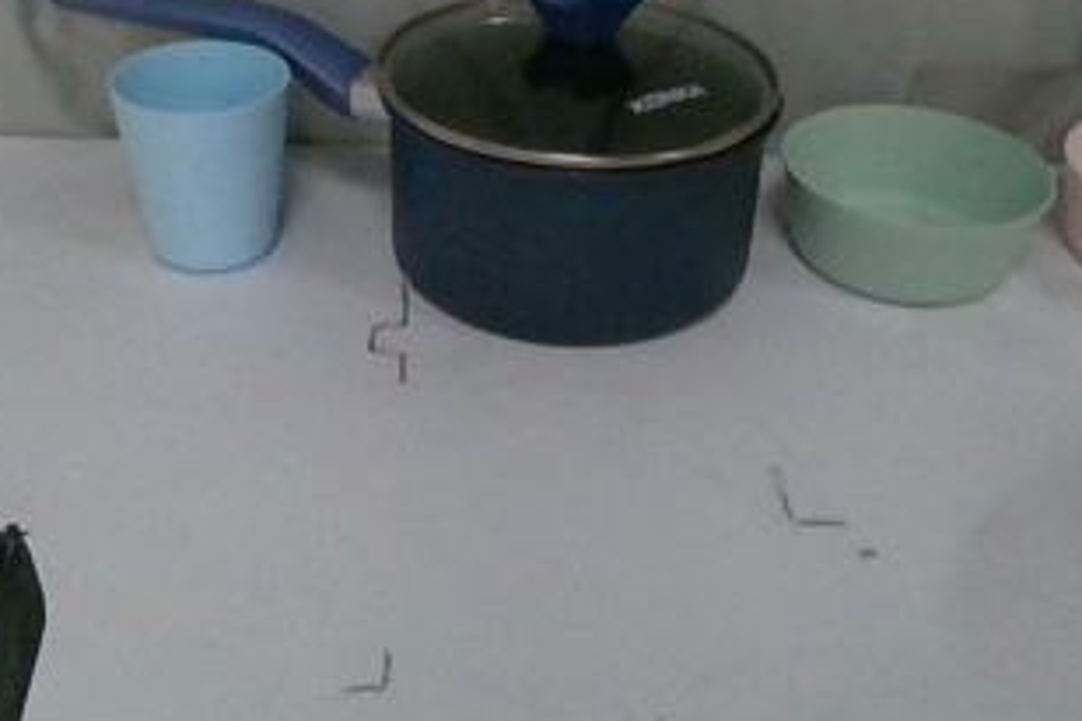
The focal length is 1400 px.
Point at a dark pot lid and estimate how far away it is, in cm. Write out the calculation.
Pixel: (656, 96)
Endpoints: (379, 74), (777, 95)
Size in the image = √((777 − 379)² + (95 − 74)²) = 399 px
Actual size ≈ 16.4 cm
Depth = focal length × actual size ÷ size in the image = 1400 × 16.4 ÷ 399 = 57.5 cm
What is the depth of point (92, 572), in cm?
46.8
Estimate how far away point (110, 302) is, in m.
0.602
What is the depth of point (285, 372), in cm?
56.5
